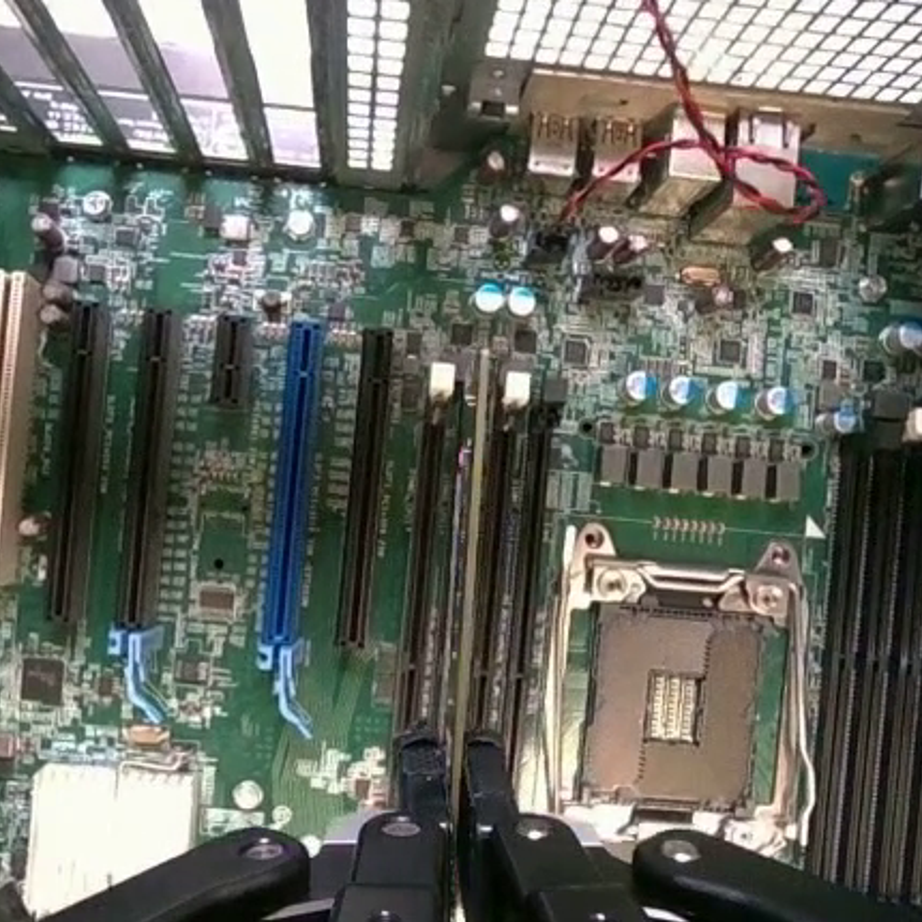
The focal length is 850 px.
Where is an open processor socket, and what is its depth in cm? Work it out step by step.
Location: (682, 687)
Opposite edges: (549, 678), (806, 702)
Size in pixels = √((806 − 549)² + (702 − 678)²) = 258 px
True size ≈ 7.6 cm
Depth = focal length × true size ÷ size in pixels = 850 × 7.6 ÷ 258 = 25.0 cm
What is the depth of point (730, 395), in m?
0.241
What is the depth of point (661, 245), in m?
0.249
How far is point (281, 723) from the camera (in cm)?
24.5
